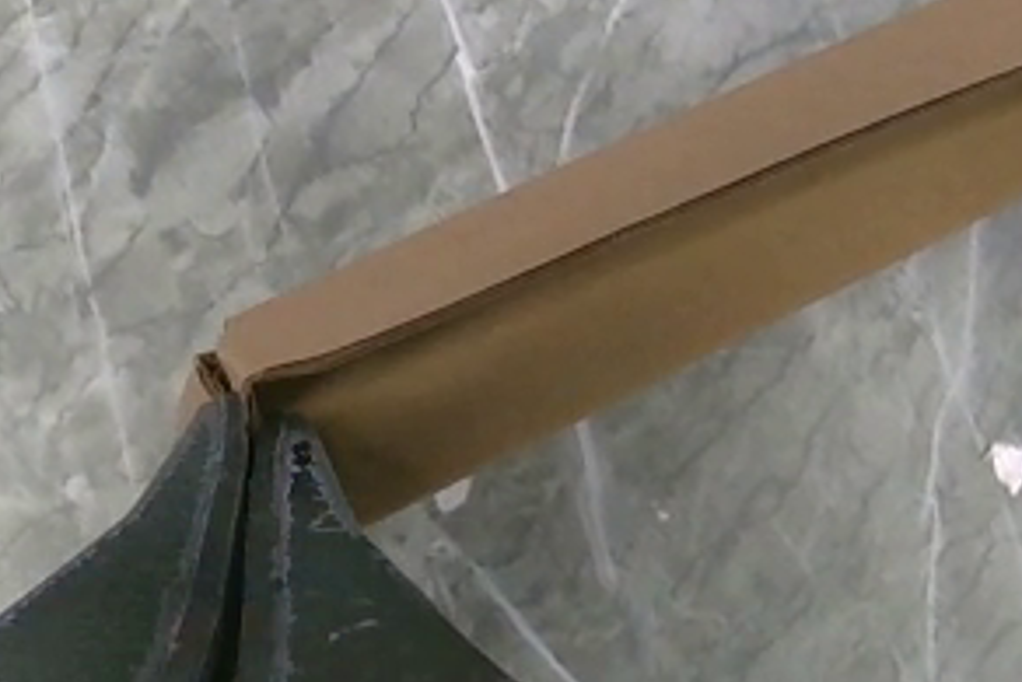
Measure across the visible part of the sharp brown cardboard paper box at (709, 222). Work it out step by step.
Physical size ≈ 2.8 cm
Opposite edges: (664, 123), (757, 326)
Size in the image = √((757 - 664)² + (326 - 123)²) = 223 px
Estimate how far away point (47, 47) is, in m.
0.245
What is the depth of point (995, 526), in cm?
25.1
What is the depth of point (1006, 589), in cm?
24.9
